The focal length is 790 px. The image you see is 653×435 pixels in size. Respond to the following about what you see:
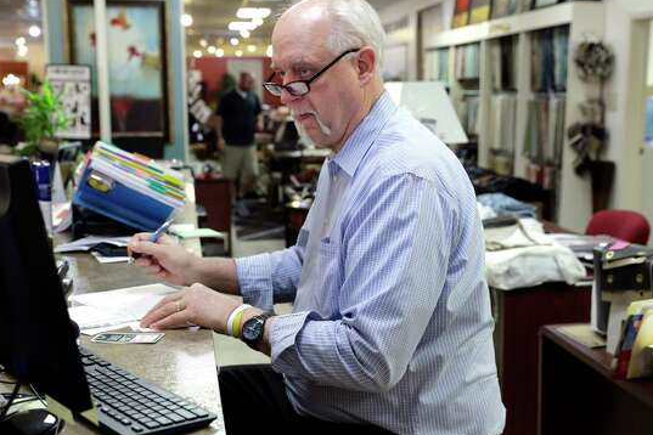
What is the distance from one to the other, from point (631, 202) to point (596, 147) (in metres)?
0.53

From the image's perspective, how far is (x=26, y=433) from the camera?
126cm

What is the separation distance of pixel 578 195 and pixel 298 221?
2.55 m

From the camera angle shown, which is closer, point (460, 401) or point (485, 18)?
point (460, 401)

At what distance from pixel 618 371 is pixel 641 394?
0.34 ft

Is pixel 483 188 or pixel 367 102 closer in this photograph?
pixel 367 102

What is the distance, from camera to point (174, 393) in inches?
55.7

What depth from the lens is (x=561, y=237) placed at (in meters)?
3.68

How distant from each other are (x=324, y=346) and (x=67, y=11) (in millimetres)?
6394

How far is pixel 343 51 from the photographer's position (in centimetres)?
163

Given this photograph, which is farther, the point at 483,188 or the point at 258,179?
the point at 258,179

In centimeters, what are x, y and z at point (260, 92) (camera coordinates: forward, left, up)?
(1701, 142, 270)

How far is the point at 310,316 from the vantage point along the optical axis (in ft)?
5.03

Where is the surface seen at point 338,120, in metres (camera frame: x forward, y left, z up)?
(1.71, -0.03, 0.21)

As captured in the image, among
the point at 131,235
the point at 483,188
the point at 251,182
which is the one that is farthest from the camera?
the point at 251,182

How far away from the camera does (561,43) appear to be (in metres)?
6.77

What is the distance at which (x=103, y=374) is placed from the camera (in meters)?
1.47

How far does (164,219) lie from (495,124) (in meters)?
6.13

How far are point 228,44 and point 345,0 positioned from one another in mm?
21054

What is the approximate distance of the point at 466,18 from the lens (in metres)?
9.13

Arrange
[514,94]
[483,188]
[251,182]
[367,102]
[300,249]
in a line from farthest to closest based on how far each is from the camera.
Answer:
[251,182], [514,94], [483,188], [300,249], [367,102]

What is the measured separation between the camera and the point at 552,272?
3102mm

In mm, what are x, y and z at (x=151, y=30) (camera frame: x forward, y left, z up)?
(7109, 1589, 1694)
